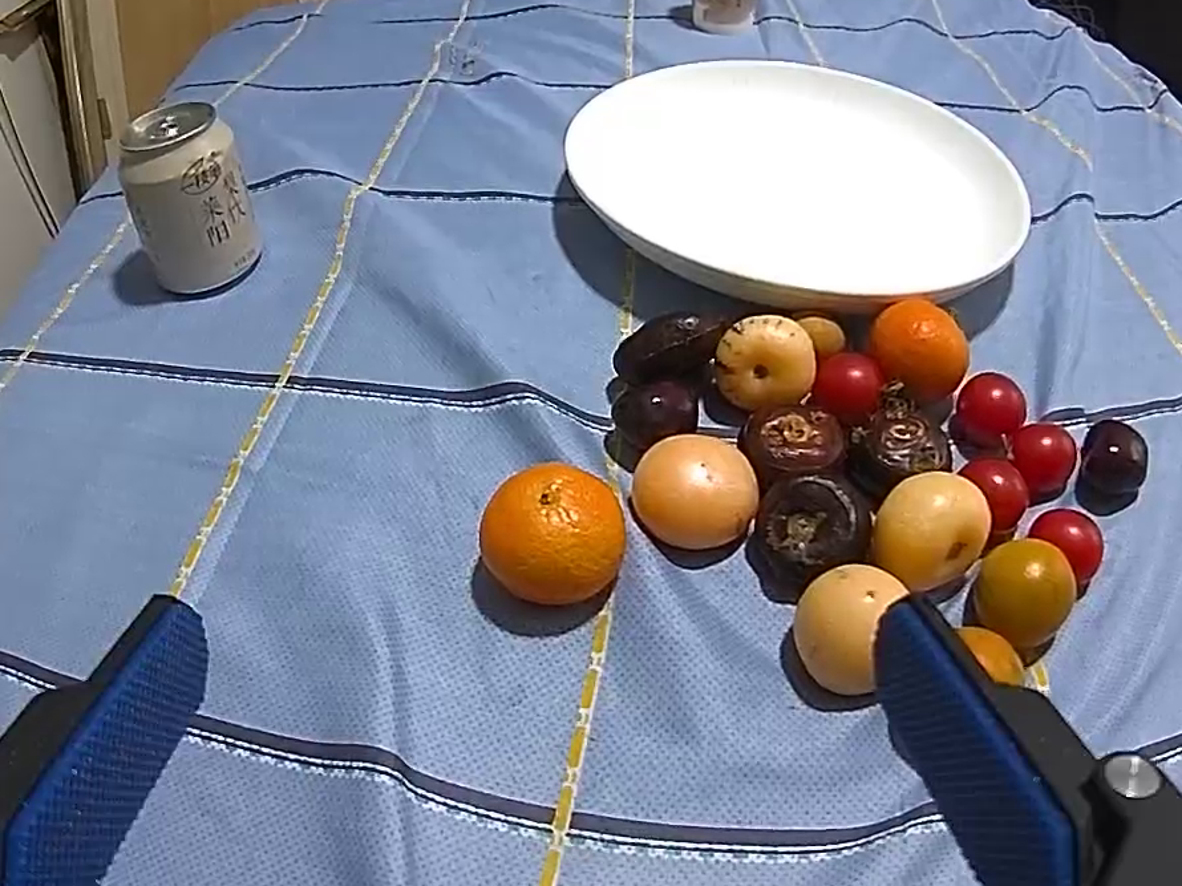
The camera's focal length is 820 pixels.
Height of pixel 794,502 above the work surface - 0.02 m
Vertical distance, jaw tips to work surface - 0.12 m
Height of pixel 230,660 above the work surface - 0.00 m
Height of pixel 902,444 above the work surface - 0.02 m
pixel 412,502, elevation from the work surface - 0.00 m
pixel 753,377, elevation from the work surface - 0.02 m
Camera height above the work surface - 0.24 m
